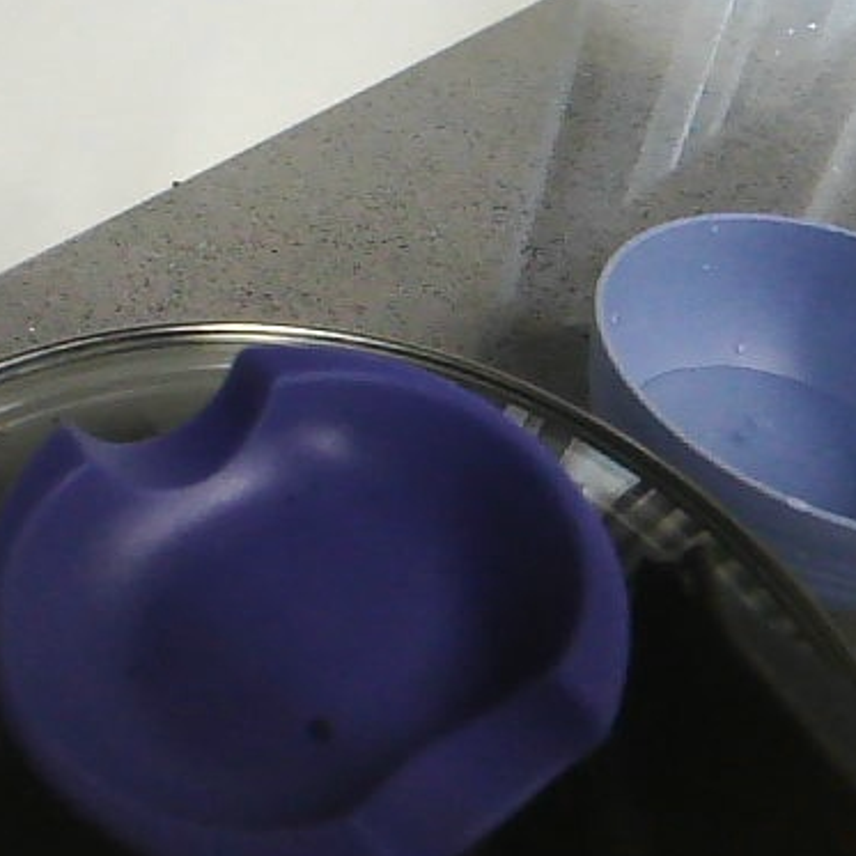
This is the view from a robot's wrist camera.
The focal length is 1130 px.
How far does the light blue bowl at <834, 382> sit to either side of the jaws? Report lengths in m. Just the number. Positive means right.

0.190

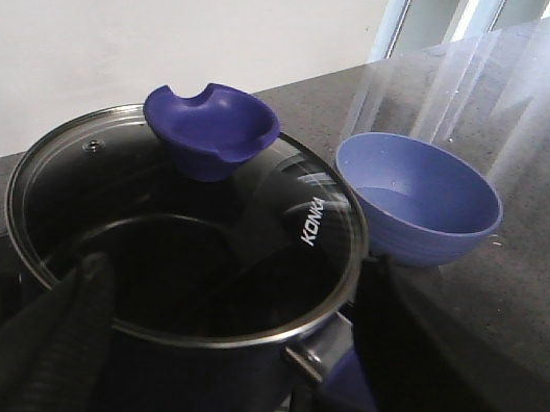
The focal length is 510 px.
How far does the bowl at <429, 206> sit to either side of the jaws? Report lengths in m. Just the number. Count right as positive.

0.193

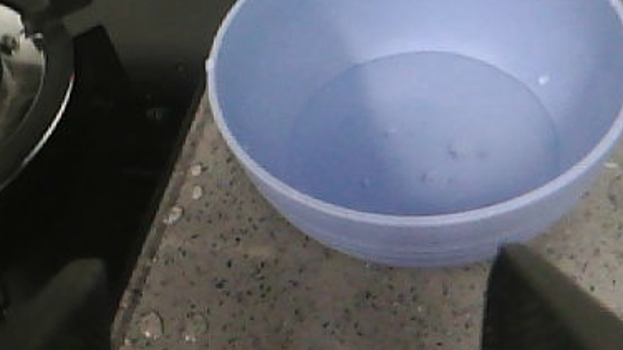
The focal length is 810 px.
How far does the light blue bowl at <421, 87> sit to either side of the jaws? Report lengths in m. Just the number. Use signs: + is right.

0.054

